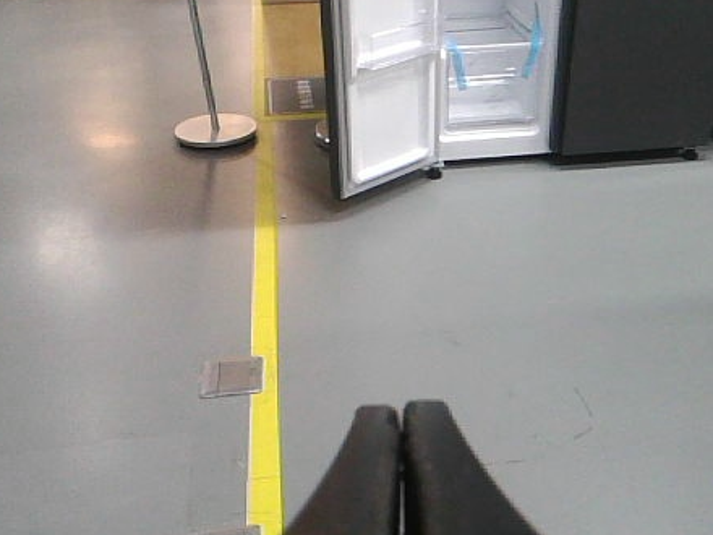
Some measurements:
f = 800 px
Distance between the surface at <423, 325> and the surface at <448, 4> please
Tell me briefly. I'd say 1.36 metres.
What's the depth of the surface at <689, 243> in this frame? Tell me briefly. Close to 1.95 metres.
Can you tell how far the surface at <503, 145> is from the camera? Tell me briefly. It's 2.41 metres away.
